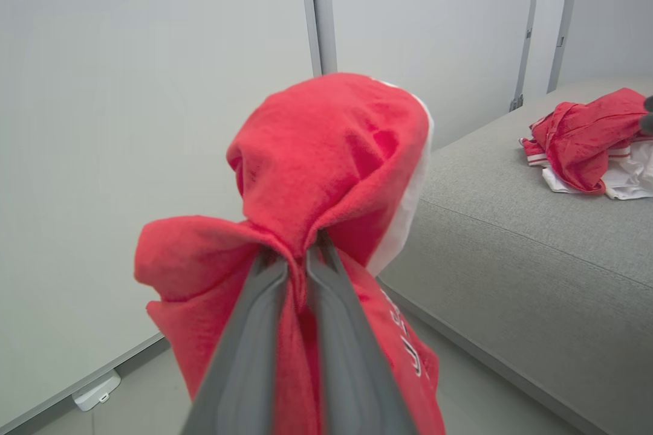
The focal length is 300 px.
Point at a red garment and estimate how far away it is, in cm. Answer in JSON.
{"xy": [584, 133], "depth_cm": 39.0}
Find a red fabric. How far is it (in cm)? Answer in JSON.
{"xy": [326, 147], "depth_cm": 9.8}
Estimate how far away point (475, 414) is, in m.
0.509
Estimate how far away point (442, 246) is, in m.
0.481
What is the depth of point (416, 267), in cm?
54.3
